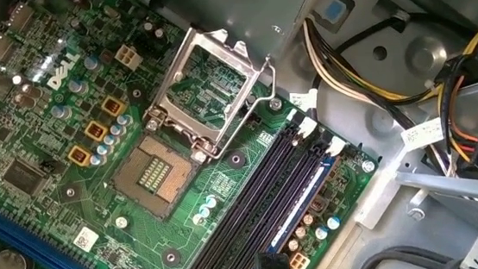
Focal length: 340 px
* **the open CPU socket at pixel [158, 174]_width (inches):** 1.6
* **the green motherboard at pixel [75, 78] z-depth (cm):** 21.1
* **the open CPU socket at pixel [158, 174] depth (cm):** 21.4
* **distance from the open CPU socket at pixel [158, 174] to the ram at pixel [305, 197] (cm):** 9.2
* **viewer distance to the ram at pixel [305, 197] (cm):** 19.2
